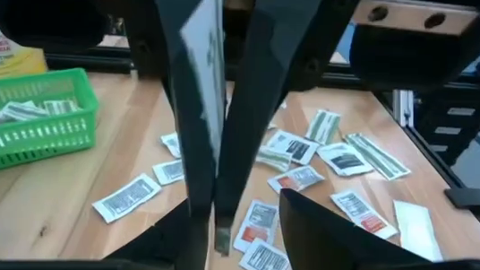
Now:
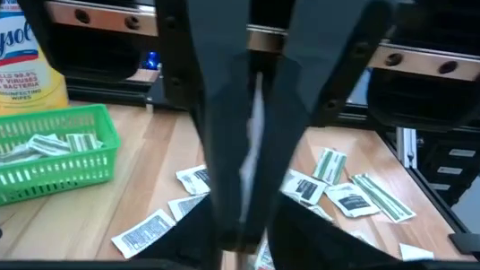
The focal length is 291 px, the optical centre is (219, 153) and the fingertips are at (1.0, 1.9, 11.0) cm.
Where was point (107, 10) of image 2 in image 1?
out of view
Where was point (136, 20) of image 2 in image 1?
out of view
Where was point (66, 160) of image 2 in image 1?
[41, 124]
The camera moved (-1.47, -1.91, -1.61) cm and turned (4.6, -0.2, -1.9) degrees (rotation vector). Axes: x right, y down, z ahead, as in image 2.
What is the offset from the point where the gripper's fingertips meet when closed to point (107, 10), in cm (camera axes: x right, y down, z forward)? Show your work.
In image 1: out of view, so can't triangulate
Depth by eye ~ 9.3 cm
Right of the camera = (x - centre x) * depth / focal length = (107 - 219) * 9.3 / 291 = -3.6 cm
Down from the camera = (y - centre y) * depth / focal length = (10 - 153) * 9.3 / 291 = -4.6 cm
From the fingertips = (right, down, depth) - fingertips = (-3.6, -4.6, 9.3) - (1.0, 1.9, 11.0) = (-4.6, -6.5, -1.7) cm
Between the fingers? no
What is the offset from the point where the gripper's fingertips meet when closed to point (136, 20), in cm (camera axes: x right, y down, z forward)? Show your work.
In image 1: out of view, so can't triangulate
Depth by eye ~ 9.3 cm
Right of the camera = (x - centre x) * depth / focal length = (136 - 219) * 9.3 / 291 = -2.7 cm
Down from the camera = (y - centre y) * depth / focal length = (20 - 153) * 9.3 / 291 = -4.3 cm
From the fingertips = (right, down, depth) - fingertips = (-2.7, -4.3, 9.3) - (1.0, 1.9, 11.0) = (-3.7, -6.2, -1.7) cm
Between the fingers? no
